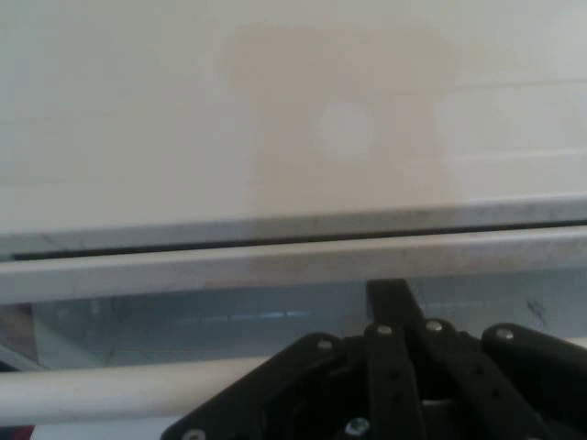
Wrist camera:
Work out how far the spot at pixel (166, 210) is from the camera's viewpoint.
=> That's 20.3 cm.
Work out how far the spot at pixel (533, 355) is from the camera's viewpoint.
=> That's 13.0 cm.
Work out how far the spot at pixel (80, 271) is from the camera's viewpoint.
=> That's 21.1 cm.
